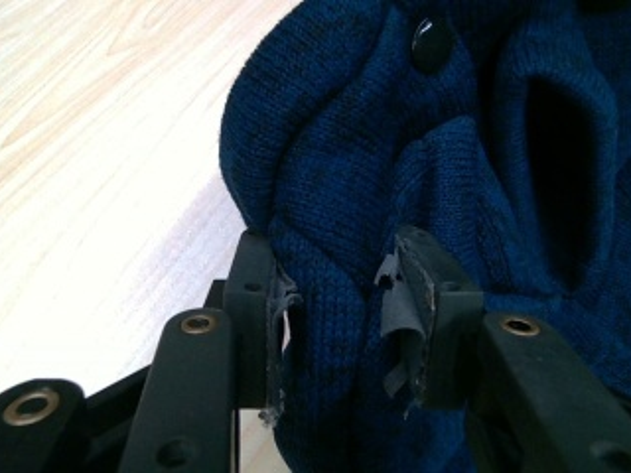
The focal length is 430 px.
the surface at column 310, row 334 observed depth - 8.4 cm
measured depth of the surface at column 387, row 373 - 8.8 cm
extra depth of the surface at column 146, row 343 over the surface at column 330, row 202 - 8.5 cm
depth of the surface at column 363, row 190 - 9.0 cm
the surface at column 198, row 66 observed depth - 23.1 cm
measured depth of the surface at column 296, row 241 - 8.6 cm
Distance (the surface at column 296, row 241, the surface at column 146, row 343) - 11.5 cm
distance between the surface at column 198, row 66 and the surface at column 387, row 373 - 20.3 cm
